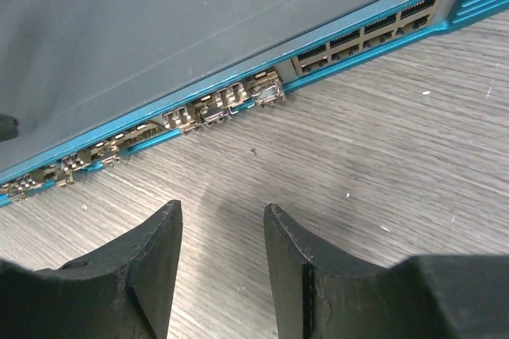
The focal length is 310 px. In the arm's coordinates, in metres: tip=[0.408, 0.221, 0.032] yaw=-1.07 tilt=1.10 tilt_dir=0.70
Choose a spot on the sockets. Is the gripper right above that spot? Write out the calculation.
Sockets: at (229, 102)
Where the gripper would land: (233, 212)
Error right in the picture ≈ 0.009 m
Error up in the picture ≈ 0.048 m
Picture right, in the arm's axes = (cos(yaw), sin(yaw)) = (cos(-1.07), sin(-1.07)) = (0.480, -0.877)
Picture up, in the arm's axes = (-sin(yaw), cos(yaw)) = (0.877, 0.480)
Move = error right · picture right + error up · picture up = 0.009 · (0.480, -0.877) + 0.048 · (0.877, 0.480) = (0.046, 0.015) m
Goal = tip + move = (0.408, 0.221) + (0.046, 0.015) = (0.454, 0.236) m
Length of the move = √(0.046² + 0.015²) = 0.048 m
Lined up (within 0.02 m)? 0.048 ≥ 0.02, so no
